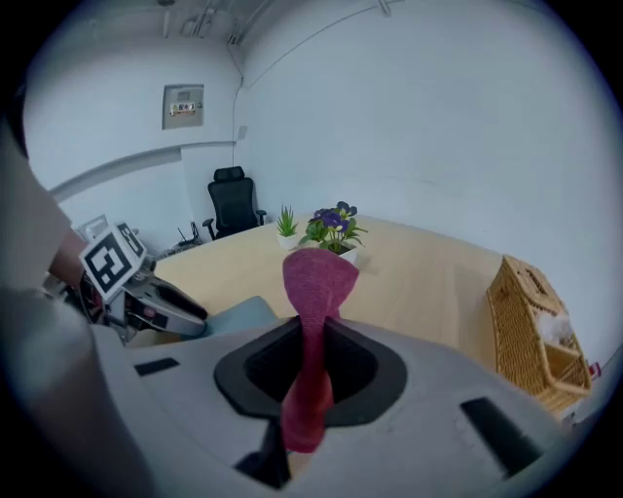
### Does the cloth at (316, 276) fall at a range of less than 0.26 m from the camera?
yes

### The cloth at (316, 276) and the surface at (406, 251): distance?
0.436 m

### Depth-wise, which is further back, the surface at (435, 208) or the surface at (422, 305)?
the surface at (435, 208)

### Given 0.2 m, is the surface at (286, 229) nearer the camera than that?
no

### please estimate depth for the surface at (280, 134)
1.144 m

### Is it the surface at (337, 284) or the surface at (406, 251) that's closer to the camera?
the surface at (337, 284)

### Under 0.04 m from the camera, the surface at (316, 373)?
no

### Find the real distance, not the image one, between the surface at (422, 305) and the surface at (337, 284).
0.243 m

